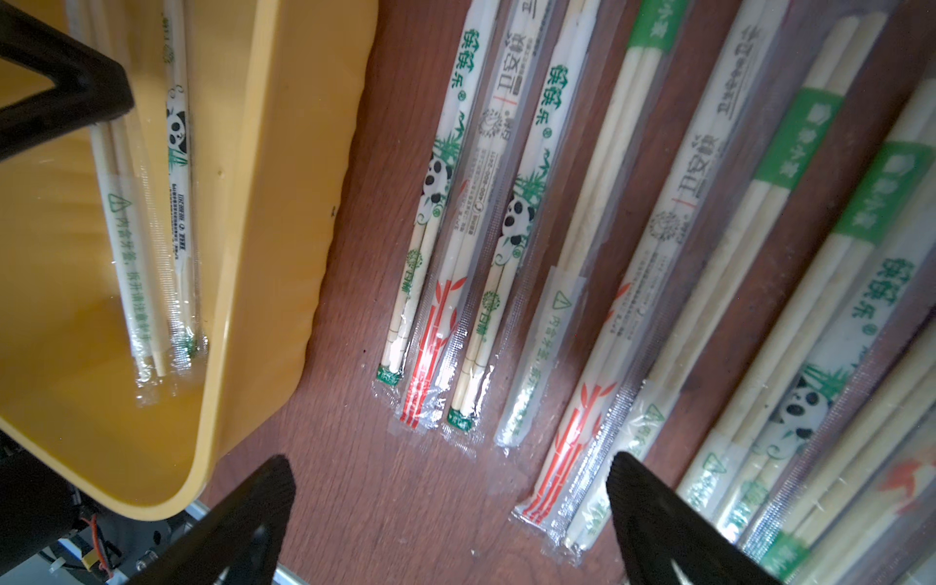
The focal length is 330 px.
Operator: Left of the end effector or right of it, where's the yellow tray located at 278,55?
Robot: left
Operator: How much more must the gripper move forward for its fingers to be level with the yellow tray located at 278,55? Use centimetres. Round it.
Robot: 4 cm
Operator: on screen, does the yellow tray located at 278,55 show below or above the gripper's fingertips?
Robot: above
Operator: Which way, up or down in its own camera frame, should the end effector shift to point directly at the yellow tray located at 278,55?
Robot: up
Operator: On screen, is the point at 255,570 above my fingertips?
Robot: no
